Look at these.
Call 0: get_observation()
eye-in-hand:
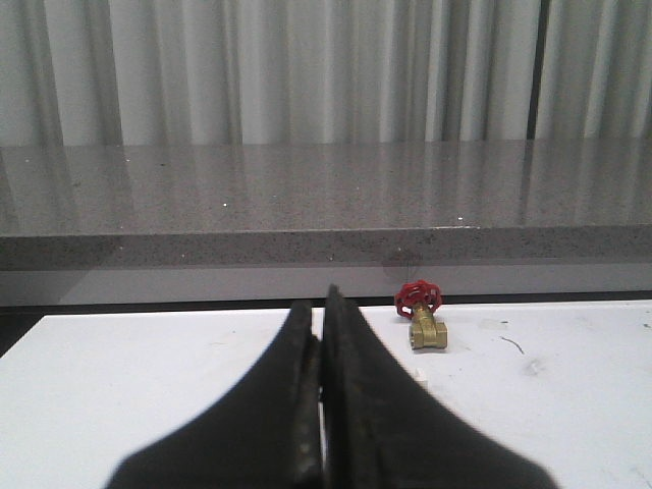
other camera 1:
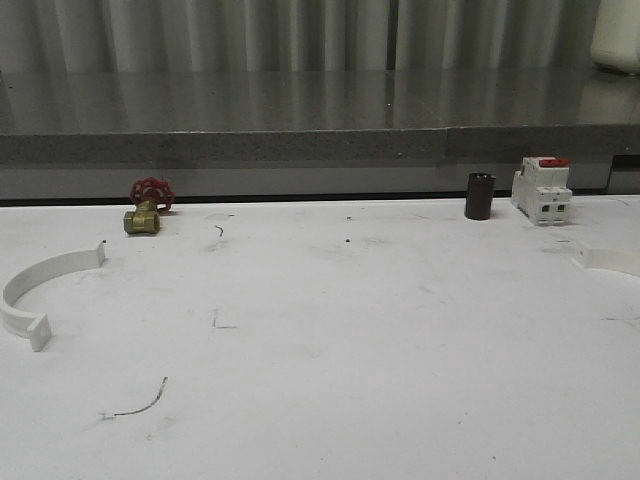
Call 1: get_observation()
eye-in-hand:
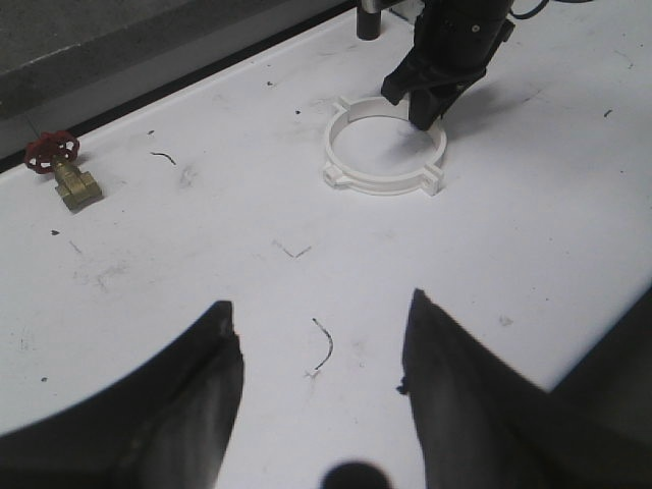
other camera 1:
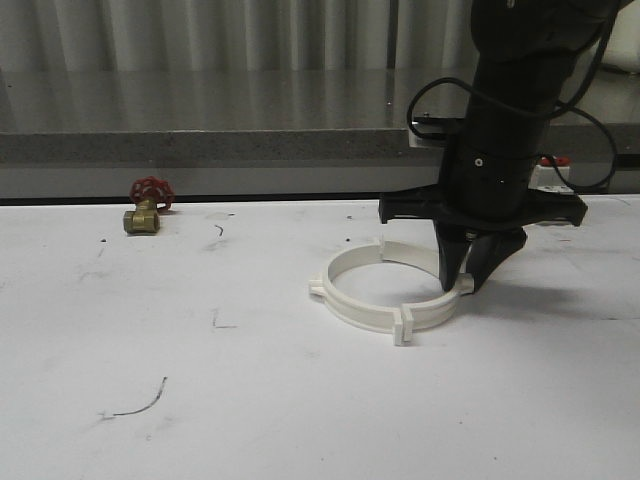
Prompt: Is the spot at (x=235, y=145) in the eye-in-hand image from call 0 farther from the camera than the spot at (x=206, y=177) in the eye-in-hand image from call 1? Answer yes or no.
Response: Yes.

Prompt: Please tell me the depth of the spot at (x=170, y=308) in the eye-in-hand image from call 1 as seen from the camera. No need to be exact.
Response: 16 inches.

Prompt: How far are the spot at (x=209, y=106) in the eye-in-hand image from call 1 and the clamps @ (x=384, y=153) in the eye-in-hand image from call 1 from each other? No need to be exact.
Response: 8 inches.

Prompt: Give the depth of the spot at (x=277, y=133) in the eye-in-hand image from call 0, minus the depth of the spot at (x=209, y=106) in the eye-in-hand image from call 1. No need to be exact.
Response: 24 inches.

